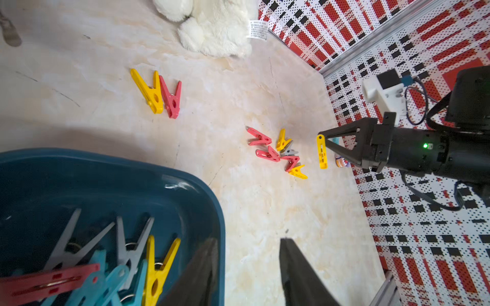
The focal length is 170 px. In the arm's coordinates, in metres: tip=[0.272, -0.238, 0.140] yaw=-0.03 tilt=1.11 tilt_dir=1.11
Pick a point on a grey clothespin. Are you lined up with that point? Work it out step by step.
Grey clothespin: at (126, 255)
Where the gripper would land if it went straight down: (174, 247)
Gap right in the image ≈ -0.040 m
Gap up in the image ≈ -0.006 m
Image right, in the arm's axes = (cos(yaw), sin(yaw)) = (cos(-0.03), sin(-0.03)) = (1.000, -0.030)
Image up, in the arm's axes = (-sin(yaw), cos(yaw)) = (0.030, 1.000)
Move = gap right × image right + gap up × image up = -0.040 × (1.000, -0.030) + (-0.006) × (0.030, 1.000) = (-0.040, -0.005) m
New position = tip + move = (0.272, -0.238) + (-0.040, -0.005) = (0.232, -0.243) m
Distance to move = √((-0.040)² + (-0.005)²) = 0.040 m
Lined up (within 0.02 m)? 0.040 ≥ 0.02, so no
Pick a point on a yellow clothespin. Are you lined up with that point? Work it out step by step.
Yellow clothespin: at (152, 93)
Where the gripper would land if it went straight down: (174, 247)
Gap right in the image ≈ -0.059 m
Gap up in the image ≈ 0.153 m
Image right, in the arm's axes = (cos(yaw), sin(yaw)) = (cos(-0.03), sin(-0.03)) = (1.000, -0.030)
Image up, in the arm's axes = (-sin(yaw), cos(yaw)) = (0.030, 1.000)
Move = gap right × image right + gap up × image up = -0.059 × (1.000, -0.030) + 0.153 × (0.030, 1.000) = (-0.054, 0.155) m
New position = tip + move = (0.272, -0.238) + (-0.054, 0.155) = (0.218, -0.083) m
Distance to move = √((-0.054)² + 0.155²) = 0.164 m
Lined up (within 0.02 m)? 0.164 ≥ 0.02, so no
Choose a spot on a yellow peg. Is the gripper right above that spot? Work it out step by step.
Yellow peg: at (320, 138)
Where the gripper would land if it went straight down: (174, 247)
Gap right in the image ≈ 0.196 m
Gap up in the image ≈ 0.159 m
Image right, in the arm's axes = (cos(yaw), sin(yaw)) = (cos(-0.03), sin(-0.03)) = (1.000, -0.030)
Image up, in the arm's axes = (-sin(yaw), cos(yaw)) = (0.030, 1.000)
Move = gap right × image right + gap up × image up = 0.196 × (1.000, -0.030) + 0.159 × (0.030, 1.000) = (0.201, 0.153) m
New position = tip + move = (0.272, -0.238) + (0.201, 0.153) = (0.473, -0.085) m
Distance to move = √(0.201² + 0.153²) = 0.253 m
Lined up (within 0.02 m)? 0.253 ≥ 0.02, so no
